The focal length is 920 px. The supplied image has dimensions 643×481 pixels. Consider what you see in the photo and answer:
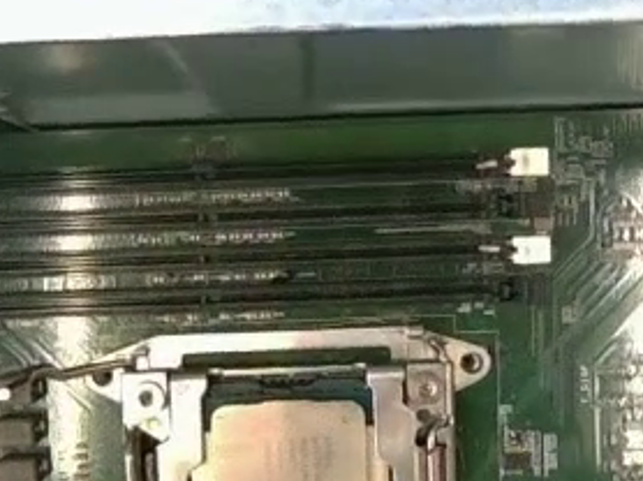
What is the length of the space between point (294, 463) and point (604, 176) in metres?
0.106

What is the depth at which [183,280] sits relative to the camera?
0.759 ft

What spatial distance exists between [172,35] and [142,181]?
150 mm

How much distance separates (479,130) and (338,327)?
0.060 meters

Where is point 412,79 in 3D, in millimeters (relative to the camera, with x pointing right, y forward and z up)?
(18, 187, 32)

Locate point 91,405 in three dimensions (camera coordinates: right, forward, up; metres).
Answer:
(-0.059, 0.233, -0.042)

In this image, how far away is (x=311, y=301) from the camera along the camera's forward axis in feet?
0.760

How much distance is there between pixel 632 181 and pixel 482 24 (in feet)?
0.532

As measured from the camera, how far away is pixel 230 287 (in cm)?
23.2

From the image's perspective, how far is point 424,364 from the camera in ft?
0.748

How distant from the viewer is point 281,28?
8.4cm

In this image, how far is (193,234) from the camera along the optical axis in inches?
9.09

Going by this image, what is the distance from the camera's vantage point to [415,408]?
0.749ft

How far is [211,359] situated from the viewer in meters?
0.231

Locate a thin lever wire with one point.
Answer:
(49, 378)
